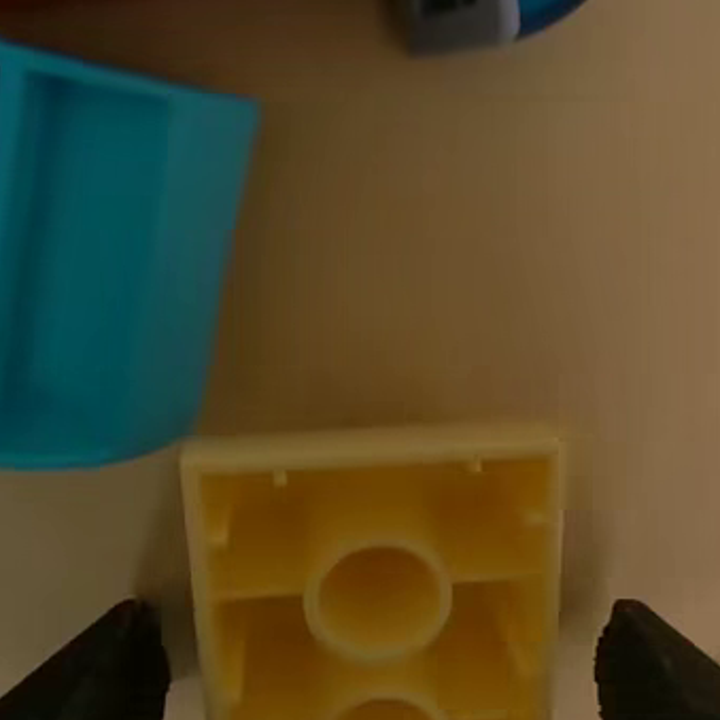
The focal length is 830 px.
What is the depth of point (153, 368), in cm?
7.1
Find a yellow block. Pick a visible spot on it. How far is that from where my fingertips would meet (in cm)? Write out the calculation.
Where the fingertips would meet: pixel (377, 649), depth ≈ 9.5 cm
Yellow block: pixel (381, 659), depth ≈ 7.6 cm
Ahead = object depth - fingertip depth = 7.6 - 9.5 = -1.9 cm
Right of the fingertips ≈ 0.0 cm
Down from the fingertips ≈ -0.6 cm
Straight-line distance = √(ahead² + right² + down²) = √((-1.9)² + 0.0² + (-0.6)²) = 2.0 cm
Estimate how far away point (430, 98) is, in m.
0.080
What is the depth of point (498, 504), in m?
0.080
